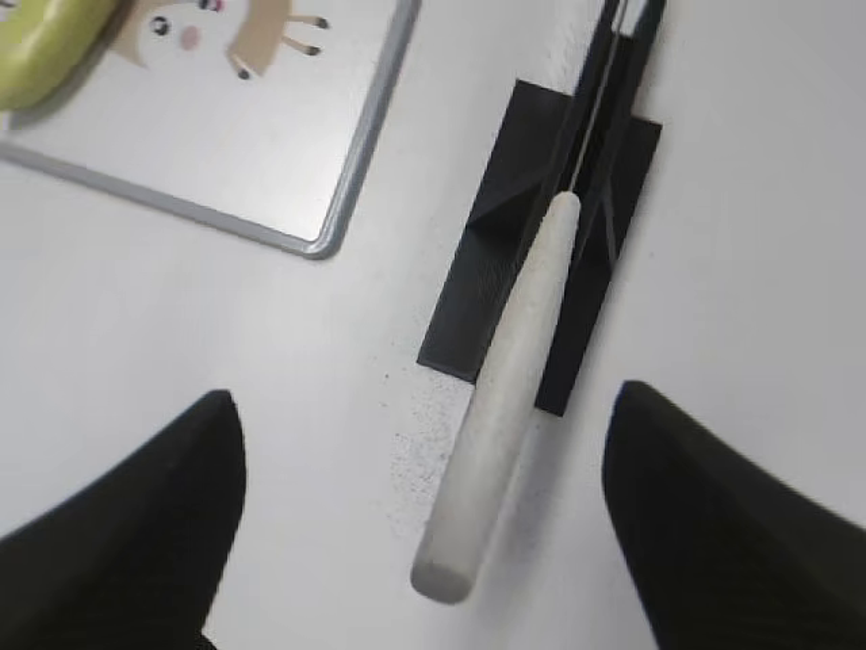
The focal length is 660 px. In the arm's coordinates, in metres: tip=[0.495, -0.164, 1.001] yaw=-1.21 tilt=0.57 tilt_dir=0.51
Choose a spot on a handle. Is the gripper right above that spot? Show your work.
Handle: pixel (489, 446)
Spot straight below the gripper: (462, 406)
Error right in the picture ≈ 0.012 m
Error up in the picture ≈ -0.008 m
Picture right, in the arm's axes = (cos(yaw), sin(yaw)) = (cos(-1.21), sin(-1.21)) = (0.353, -0.936)
Picture up, in the arm's axes = (-sin(yaw), cos(yaw)) = (0.936, 0.353)
Move = error right × picture right + error up × picture up = 0.012 × (0.353, -0.936) + (-0.008) × (0.936, 0.353) = (-0.003, -0.014) m
New position = tip + move = (0.495, -0.164) + (-0.003, -0.014) = (0.492, -0.178) m
Distance to move = √((-0.003)² + (-0.014)²) = 0.014 m
Lined up (within 0.02 m)? 0.014 < 0.02, so yes
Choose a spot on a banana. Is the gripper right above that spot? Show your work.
Banana: pixel (46, 34)
Spot straight below the gripper: (462, 406)
Error right in the picture ≈ -0.205 m
Error up in the picture ≈ 0.187 m
Picture right, in the arm's axes = (cos(yaw), sin(yaw)) = (cos(-1.21), sin(-1.21)) = (0.353, -0.936)
Picture up, in the arm's axes = (-sin(yaw), cos(yaw)) = (0.936, 0.353)
Move = error right × picture right + error up × picture up = -0.205 × (0.353, -0.936) + 0.187 × (0.936, 0.353) = (0.103, 0.258) m
New position = tip + move = (0.495, -0.164) + (0.103, 0.258) = (0.598, 0.094) m
Distance to move = √(0.103² + 0.258²) = 0.278 m
Lined up (within 0.02 m)? 0.278 ≥ 0.02, so no
